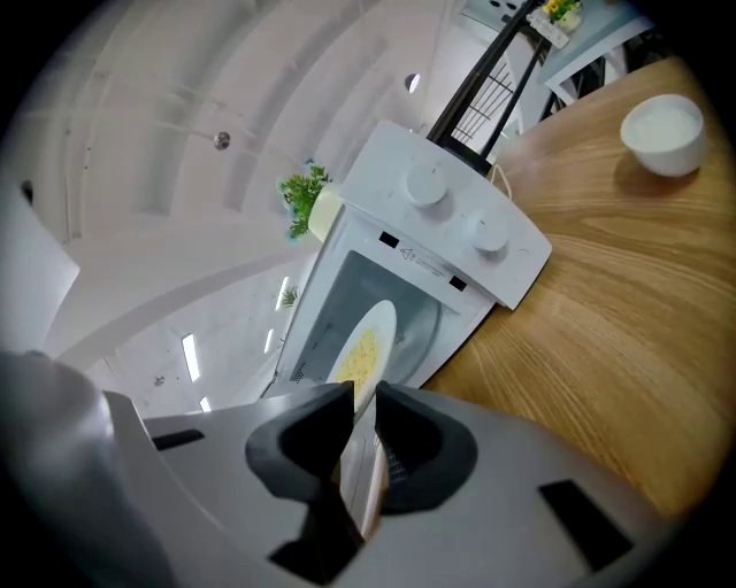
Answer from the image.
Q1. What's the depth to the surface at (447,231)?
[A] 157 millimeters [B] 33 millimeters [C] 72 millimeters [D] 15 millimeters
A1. A

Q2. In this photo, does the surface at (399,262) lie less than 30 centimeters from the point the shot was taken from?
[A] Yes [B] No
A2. A

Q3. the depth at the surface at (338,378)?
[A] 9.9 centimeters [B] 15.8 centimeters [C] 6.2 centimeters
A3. B

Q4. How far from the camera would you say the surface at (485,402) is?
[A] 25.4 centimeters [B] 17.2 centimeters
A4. B

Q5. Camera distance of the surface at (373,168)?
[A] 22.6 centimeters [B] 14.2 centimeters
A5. B

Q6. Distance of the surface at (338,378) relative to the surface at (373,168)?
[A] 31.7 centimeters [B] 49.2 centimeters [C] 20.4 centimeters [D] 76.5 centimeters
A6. C

